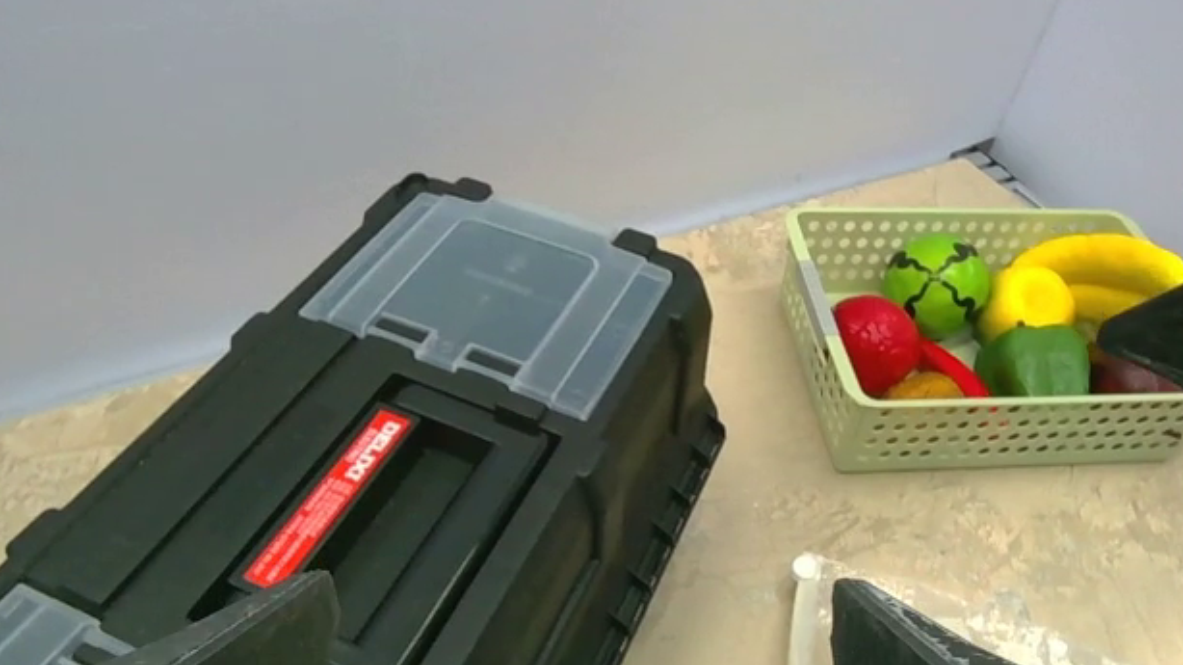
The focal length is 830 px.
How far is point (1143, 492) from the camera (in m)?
0.602
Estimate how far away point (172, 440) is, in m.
0.318
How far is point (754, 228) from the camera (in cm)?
77.1
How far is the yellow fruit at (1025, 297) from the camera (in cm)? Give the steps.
Real size ≈ 6.8 cm
Edges: (985, 307), (1069, 288)
Apparent size = √((1069 - 985)² + (307 - 288)²) = 86 px
Distance from the camera = focal length × real size / apparent size = 830 × 6.8 / 86 = 65.6 cm
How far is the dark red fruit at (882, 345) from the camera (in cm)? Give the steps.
Real size ≈ 6.6 cm
Edges: (863, 296), (897, 380)
Apparent size = √((897 - 863)² + (380 - 296)²) = 91 px
Distance from the camera = focal length × real size / apparent size = 830 × 6.6 / 91 = 60.2 cm
